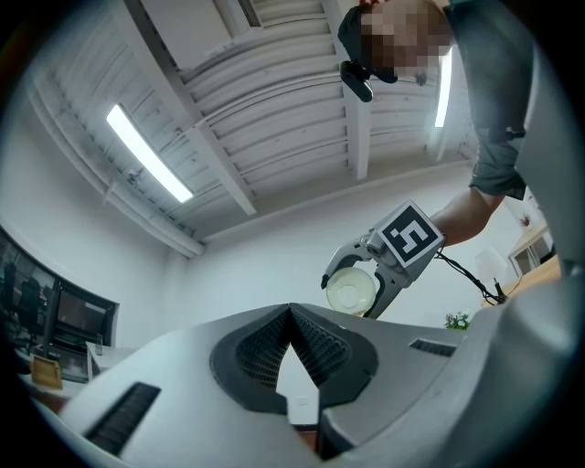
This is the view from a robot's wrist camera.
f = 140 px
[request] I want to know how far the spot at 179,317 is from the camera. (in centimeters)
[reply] 139.1 cm.
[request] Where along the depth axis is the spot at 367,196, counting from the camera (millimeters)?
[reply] 1532 mm.
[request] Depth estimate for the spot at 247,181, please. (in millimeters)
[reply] 1624 mm.
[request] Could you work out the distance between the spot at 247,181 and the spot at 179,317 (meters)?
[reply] 2.091 m.
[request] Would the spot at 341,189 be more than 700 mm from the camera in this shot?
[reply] Yes.
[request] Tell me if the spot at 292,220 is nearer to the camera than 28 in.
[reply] No.
